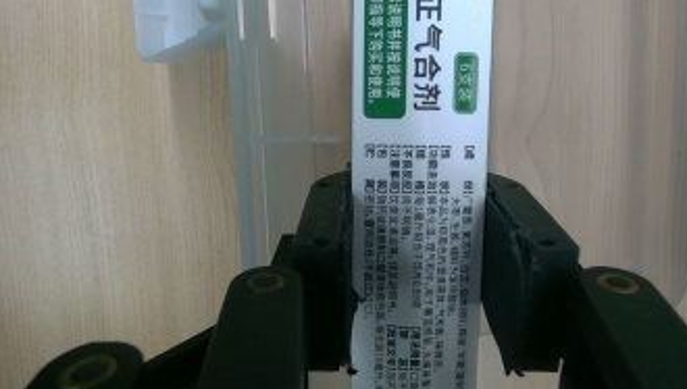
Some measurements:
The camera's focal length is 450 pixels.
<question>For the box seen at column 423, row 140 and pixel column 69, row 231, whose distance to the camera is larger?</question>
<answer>pixel column 69, row 231</answer>
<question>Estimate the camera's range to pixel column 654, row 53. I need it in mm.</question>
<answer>191</answer>
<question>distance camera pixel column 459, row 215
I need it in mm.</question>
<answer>91</answer>
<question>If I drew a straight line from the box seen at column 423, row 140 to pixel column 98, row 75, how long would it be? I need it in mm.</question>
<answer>168</answer>
